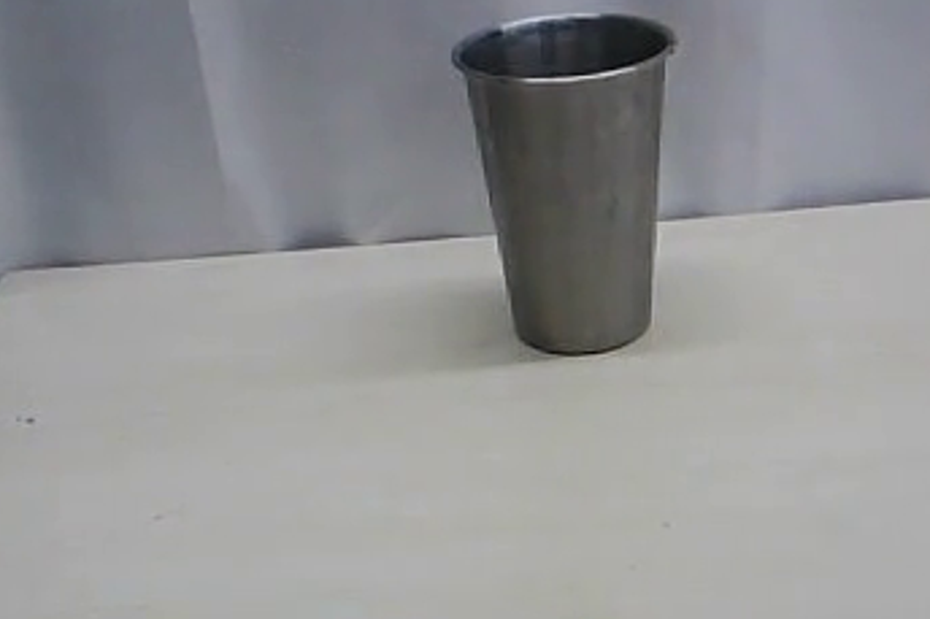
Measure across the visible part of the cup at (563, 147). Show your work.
Physical span ~ 14.2 cm
Edges: (563, 17), (563, 355)
Apparent span = 355 - 17 = 338 px
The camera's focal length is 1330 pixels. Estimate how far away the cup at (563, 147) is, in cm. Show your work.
Depth = focal length * physical span / apparent span = 1330 * 14.2 / 338 = 55.9 cm
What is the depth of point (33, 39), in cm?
63.4
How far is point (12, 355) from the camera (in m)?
0.621
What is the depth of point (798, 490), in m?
0.474
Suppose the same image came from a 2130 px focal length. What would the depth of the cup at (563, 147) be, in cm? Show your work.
Depth = focal length * physical span / apparent span = 2130 * 14.2 / 338 = 89.5 cm
